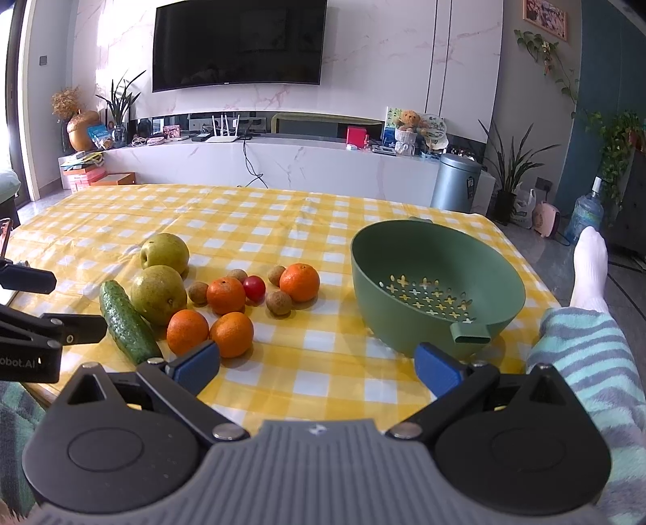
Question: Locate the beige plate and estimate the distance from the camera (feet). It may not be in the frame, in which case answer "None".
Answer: None

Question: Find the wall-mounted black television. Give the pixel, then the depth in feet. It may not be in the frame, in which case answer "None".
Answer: column 238, row 43, 4.8 ft

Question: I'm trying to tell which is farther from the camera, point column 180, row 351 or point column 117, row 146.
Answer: point column 117, row 146

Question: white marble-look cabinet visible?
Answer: Yes

